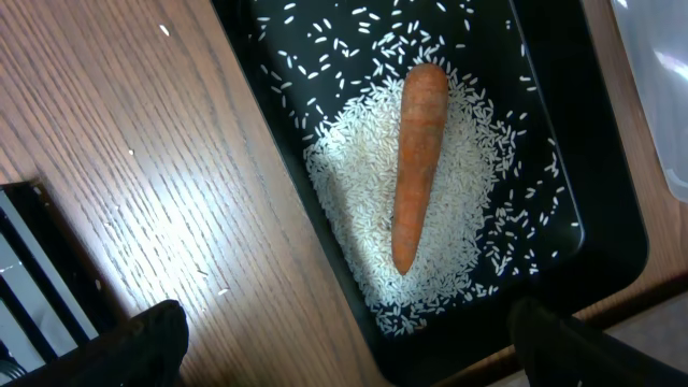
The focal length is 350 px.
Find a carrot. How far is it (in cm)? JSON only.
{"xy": [426, 90], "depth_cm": 20.1}
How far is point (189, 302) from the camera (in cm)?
22.6
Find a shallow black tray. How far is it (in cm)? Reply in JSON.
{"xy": [598, 264], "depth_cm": 24.2}
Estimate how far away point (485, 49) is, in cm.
22.7
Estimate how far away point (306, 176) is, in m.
0.222
